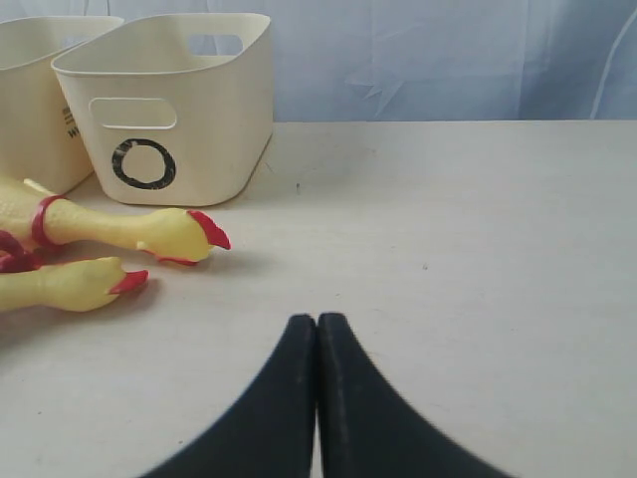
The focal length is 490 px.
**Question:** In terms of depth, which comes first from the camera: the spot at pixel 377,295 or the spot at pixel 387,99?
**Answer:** the spot at pixel 377,295

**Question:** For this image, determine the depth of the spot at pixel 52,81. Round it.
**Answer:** 49 centimetres

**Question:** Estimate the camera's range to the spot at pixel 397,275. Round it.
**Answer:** 41 centimetres

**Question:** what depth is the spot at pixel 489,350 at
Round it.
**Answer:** 34 centimetres

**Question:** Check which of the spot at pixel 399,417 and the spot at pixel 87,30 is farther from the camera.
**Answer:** the spot at pixel 87,30

